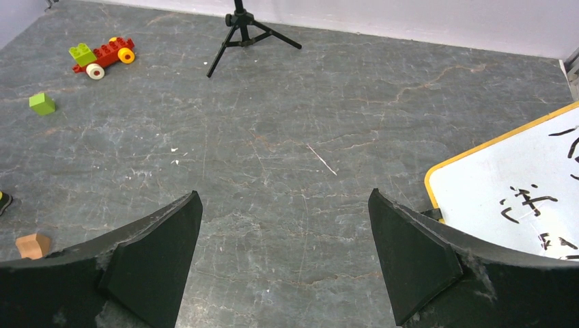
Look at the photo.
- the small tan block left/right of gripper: left
